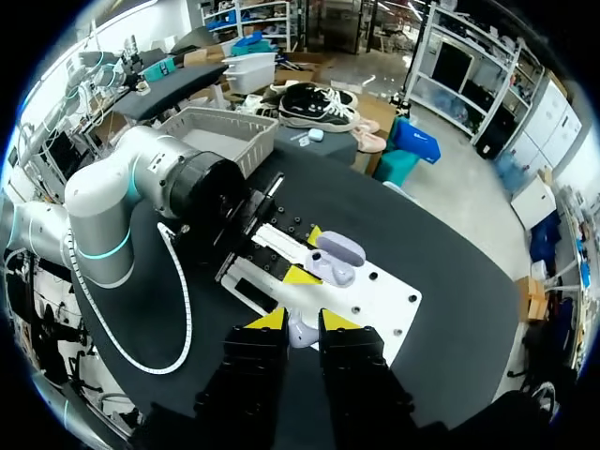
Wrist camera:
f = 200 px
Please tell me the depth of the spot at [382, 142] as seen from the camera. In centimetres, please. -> ~75 cm
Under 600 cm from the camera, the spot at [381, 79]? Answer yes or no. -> yes
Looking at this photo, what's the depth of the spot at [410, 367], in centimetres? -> ~24 cm
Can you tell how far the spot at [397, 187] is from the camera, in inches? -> ~41 in
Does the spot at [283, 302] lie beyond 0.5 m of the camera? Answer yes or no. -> no
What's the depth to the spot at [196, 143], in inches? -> ~18 in
